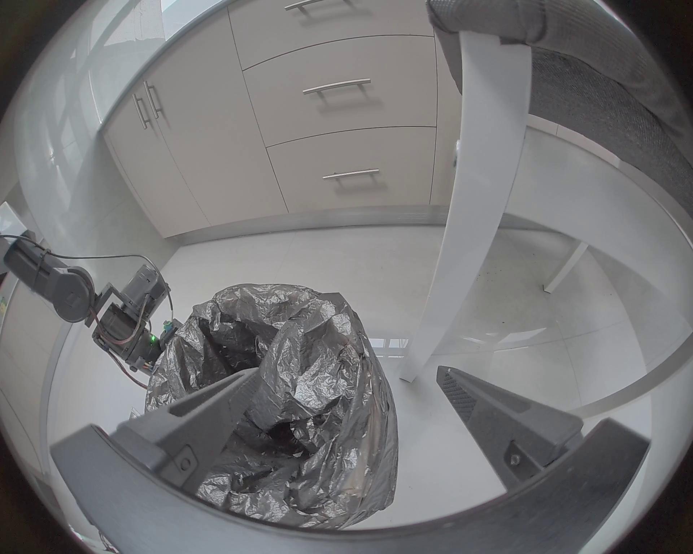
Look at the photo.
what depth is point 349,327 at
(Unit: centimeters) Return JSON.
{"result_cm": 14.6}

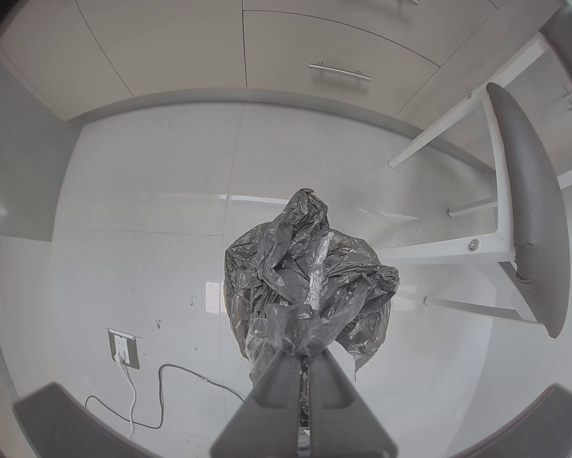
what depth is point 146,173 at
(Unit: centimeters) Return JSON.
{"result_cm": 49.2}

